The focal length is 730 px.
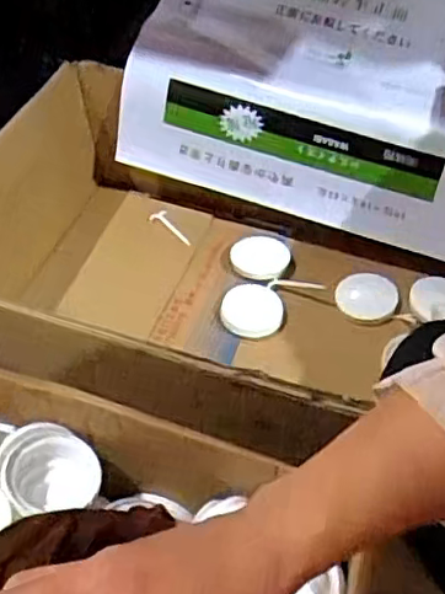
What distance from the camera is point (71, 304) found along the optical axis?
4.154ft

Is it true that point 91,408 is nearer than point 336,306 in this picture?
Yes

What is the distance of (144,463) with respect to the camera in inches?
26.61

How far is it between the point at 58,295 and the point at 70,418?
62.0 centimetres

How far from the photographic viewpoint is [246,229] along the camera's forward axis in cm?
123.7

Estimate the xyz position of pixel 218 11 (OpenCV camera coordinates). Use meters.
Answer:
(-0.007, -0.437, 1.103)

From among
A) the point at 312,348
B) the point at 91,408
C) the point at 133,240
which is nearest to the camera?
the point at 91,408

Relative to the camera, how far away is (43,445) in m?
0.673

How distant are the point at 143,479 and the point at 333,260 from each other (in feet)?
1.904

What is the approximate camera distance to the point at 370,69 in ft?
3.466

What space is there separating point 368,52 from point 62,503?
31.16 inches

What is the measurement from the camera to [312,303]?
110.5 centimetres

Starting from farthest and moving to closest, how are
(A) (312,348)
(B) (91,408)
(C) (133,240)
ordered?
(C) (133,240)
(A) (312,348)
(B) (91,408)

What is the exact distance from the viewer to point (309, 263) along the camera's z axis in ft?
3.859

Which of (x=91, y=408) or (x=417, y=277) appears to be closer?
(x=91, y=408)

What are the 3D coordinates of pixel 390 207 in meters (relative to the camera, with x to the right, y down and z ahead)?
(0.250, -0.133, 1.073)

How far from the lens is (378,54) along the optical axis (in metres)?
1.096

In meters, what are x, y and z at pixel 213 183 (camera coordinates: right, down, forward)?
(-0.014, -0.178, 1.144)

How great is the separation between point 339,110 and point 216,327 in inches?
14.22

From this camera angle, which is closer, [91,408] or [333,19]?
[91,408]

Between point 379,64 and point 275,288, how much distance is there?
0.369 meters

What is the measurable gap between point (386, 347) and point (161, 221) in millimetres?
445

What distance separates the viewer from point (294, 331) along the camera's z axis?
3.516ft
